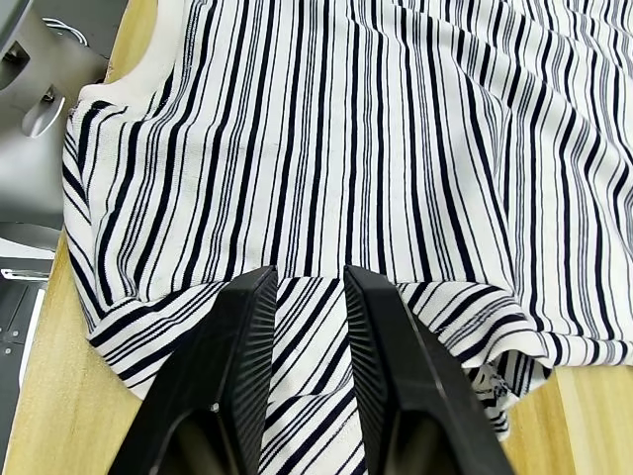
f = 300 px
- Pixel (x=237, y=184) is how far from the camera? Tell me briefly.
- Pixel (x=237, y=184) lies at roughly 15.3cm from the camera.
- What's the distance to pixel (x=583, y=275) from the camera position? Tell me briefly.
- In camera coordinates, pixel (x=583, y=275) has a depth of 16.2cm.
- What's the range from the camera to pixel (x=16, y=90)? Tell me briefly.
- Pixel (x=16, y=90) appears at a camera distance of 12.7cm.
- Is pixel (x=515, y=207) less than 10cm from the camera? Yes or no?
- no
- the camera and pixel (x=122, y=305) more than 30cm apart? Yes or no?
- no
